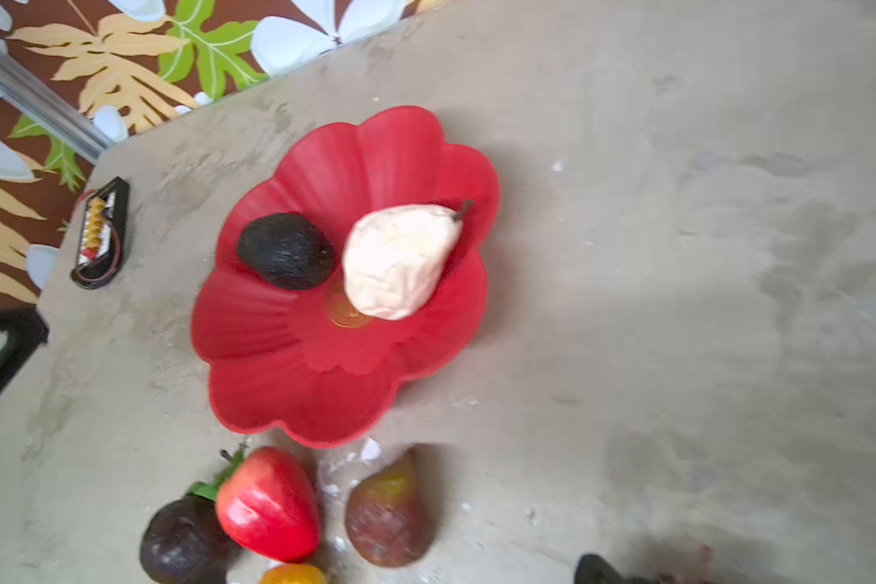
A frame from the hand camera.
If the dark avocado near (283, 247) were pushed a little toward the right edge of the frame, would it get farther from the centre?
no

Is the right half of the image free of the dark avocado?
yes

